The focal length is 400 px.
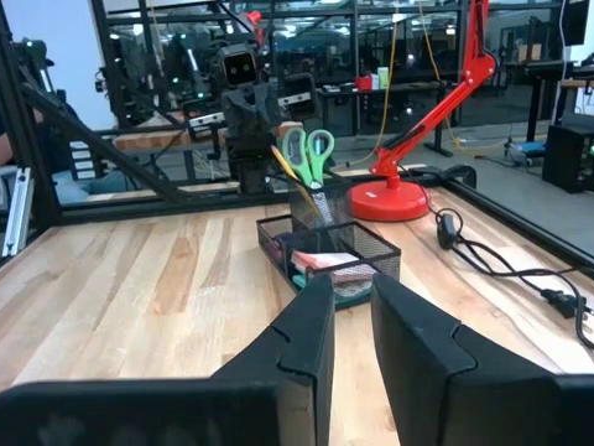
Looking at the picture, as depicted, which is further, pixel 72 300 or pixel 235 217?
pixel 235 217

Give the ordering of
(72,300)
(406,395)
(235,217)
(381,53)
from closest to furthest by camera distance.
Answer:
(406,395), (72,300), (235,217), (381,53)

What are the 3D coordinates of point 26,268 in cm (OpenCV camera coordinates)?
(-36.9, 6.2, 57.0)

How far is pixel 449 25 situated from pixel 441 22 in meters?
0.107

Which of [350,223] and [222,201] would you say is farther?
[222,201]

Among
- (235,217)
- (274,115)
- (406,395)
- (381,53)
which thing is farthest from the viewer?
(381,53)

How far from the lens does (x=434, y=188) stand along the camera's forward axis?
0.768 metres

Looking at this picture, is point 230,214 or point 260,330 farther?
point 230,214

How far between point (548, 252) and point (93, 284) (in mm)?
574

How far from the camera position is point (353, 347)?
0.358 m

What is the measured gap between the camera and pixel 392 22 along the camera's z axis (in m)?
4.239

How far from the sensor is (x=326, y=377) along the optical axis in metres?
0.069

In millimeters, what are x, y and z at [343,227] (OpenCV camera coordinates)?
(60, 5, 512)

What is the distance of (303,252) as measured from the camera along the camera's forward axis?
484 millimetres

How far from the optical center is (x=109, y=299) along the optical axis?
47.3 centimetres

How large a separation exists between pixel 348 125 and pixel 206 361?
14.627 ft

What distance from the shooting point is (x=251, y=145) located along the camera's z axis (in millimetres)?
695

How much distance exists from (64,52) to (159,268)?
3.718 meters

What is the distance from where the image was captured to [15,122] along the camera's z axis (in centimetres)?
66.1

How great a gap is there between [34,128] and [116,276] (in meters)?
0.333

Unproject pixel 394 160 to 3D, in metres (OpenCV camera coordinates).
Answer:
(0.165, -0.106, 0.670)

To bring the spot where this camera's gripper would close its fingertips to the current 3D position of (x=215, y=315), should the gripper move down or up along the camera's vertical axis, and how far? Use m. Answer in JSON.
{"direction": "down", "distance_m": 0.078}

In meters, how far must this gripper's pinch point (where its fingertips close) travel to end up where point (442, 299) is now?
0.344

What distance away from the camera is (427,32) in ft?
14.022

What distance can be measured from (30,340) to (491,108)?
17.725 ft

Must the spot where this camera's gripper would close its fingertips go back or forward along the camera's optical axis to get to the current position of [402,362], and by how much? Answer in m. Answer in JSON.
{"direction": "back", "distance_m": 0.029}

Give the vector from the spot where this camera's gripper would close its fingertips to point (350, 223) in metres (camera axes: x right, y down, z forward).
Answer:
(0.053, -0.017, 0.412)
